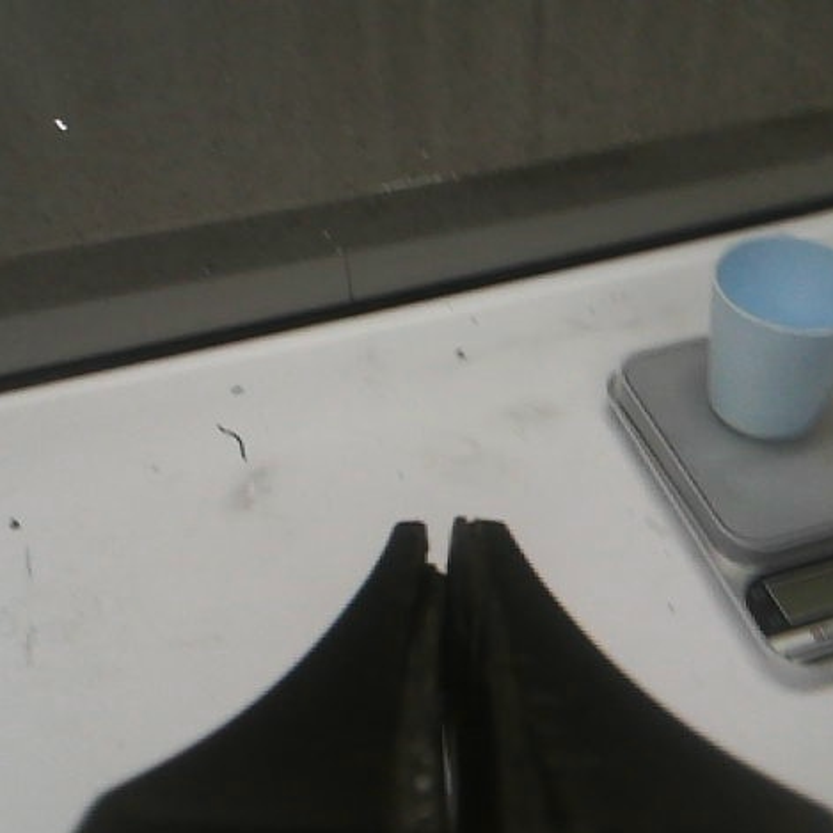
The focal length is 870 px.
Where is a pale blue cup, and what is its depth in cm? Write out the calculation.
Position in the image: (791, 306)
Opposite edges: (736, 428), (812, 243)
Apparent size = √((812 − 736)² + (428 − 243)²) = 200 px
True size ≈ 10.2 cm
Depth = focal length × true size ÷ apparent size = 870 × 10.2 ÷ 200 = 44.4 cm
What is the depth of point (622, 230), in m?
0.642
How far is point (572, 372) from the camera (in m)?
0.563
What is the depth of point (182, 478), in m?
0.504
